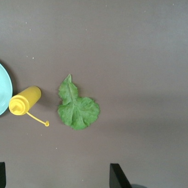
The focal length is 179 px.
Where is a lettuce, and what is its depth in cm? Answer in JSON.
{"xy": [76, 107], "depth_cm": 53.3}
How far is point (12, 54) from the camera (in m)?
0.510
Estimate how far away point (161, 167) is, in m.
0.588
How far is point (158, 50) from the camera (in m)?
0.489
